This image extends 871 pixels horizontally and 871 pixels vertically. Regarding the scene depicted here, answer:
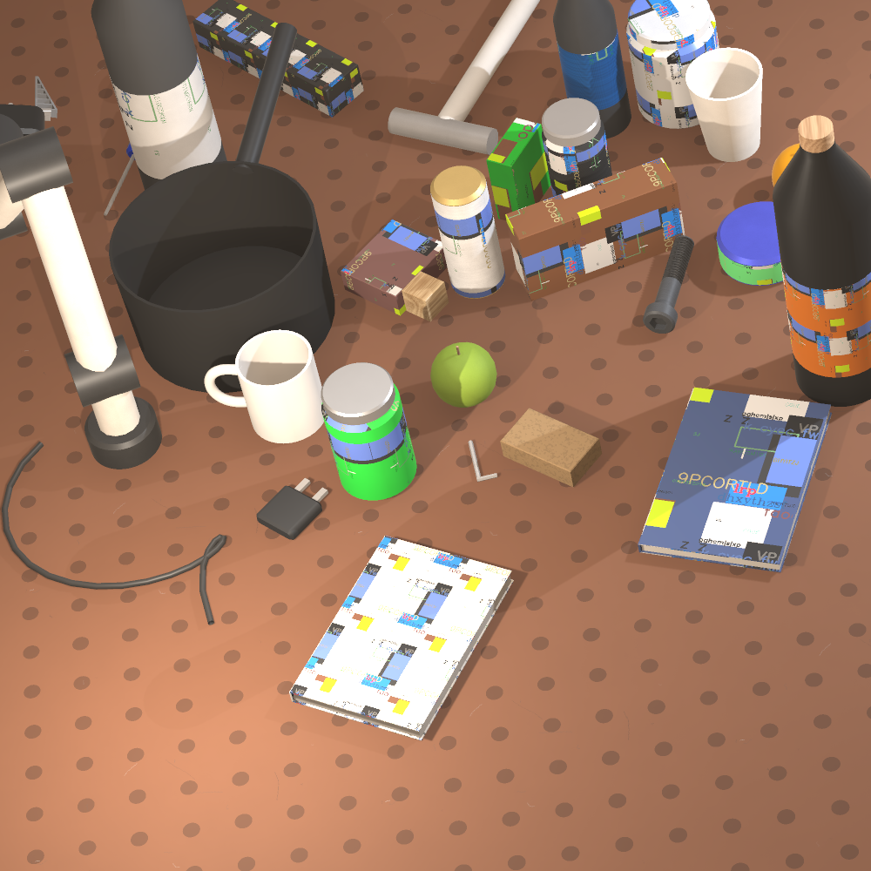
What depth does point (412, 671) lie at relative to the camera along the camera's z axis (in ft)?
10.460

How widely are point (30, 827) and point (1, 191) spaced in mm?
562

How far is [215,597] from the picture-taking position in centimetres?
329.9

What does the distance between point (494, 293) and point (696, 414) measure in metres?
0.269

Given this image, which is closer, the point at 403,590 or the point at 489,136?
the point at 403,590

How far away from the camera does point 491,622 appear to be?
10.594 feet

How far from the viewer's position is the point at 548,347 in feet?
11.283

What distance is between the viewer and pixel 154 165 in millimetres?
3607

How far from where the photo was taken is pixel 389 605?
3.242 meters

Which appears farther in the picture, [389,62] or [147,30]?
[389,62]

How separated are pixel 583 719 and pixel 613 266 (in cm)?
53.4

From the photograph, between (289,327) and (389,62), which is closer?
(289,327)

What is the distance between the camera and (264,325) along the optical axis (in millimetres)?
3411

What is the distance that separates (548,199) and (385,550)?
15.55 inches

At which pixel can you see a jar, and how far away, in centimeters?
(367,431), 326.9 centimeters

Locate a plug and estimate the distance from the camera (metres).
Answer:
(291, 510), 3.337 metres

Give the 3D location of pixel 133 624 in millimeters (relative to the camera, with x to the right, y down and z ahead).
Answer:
(-272, 170, 3294)

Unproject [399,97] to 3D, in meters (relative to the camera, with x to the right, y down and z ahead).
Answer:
(-0.037, -0.342, 3.703)

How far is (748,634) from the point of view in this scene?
3174 mm
